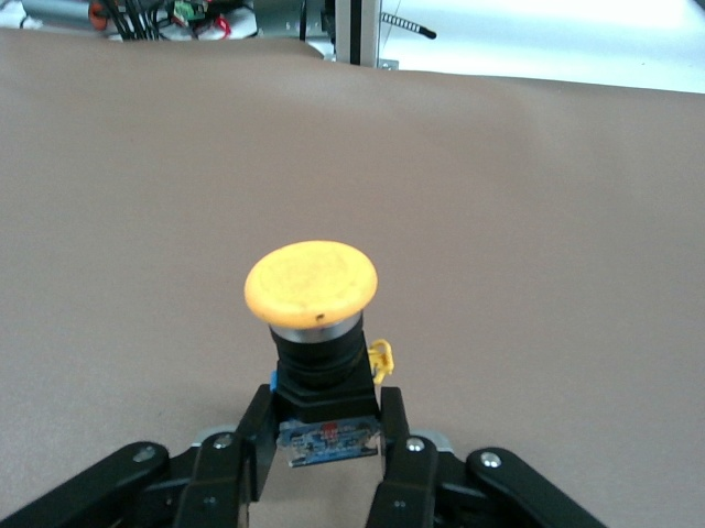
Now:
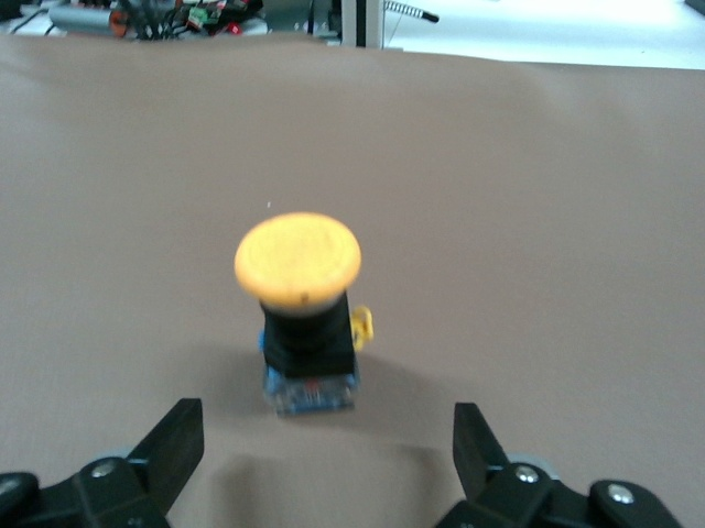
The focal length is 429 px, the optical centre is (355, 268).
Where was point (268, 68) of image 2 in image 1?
[258, 83]
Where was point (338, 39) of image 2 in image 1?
[331, 44]
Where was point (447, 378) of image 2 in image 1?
hidden
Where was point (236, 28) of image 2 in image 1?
[224, 22]
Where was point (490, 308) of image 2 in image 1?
[472, 395]
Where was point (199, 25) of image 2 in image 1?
[185, 21]
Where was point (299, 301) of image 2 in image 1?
moved
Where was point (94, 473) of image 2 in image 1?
on the gripper
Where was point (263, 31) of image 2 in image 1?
[253, 28]
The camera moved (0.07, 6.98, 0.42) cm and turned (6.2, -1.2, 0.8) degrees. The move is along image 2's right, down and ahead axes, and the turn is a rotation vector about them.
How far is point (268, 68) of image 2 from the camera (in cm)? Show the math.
Match in image 1: (258, 83)
Lens distortion: small
Corrected for the turn = (258, 83) rotated by (-6.2, 1.2, -0.8) degrees = (269, 138)
Parallax in y = 138 - 68 = 70 px
Pixels from centre = 138 - 268 = -130 px
Depth = (focal length · move down - pixels from centre · move ahead) / parallax = (429 · 6.98 - (-130) · 0.42) / 70 = (2994.42 - (-54.6)) / 70 = 3049.02 / 70 = 43.6 cm
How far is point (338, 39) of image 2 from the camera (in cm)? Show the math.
Match in image 1: (331, 44)
Lens distortion: small
Corrected for the turn = (331, 44) rotated by (-6.2, 1.2, -0.8) degrees = (338, 101)
Parallax in y = 101 - 39 = 62 px
Pixels from centre = 101 - 268 = -167 px
Depth = (focal length · move down - pixels from centre · move ahead) / parallax = (429 · 6.98 - (-167) · 0.42) / 62 = (2994.42 - (-70.14)) / 62 = 3064.56 / 62 = 49.4 cm
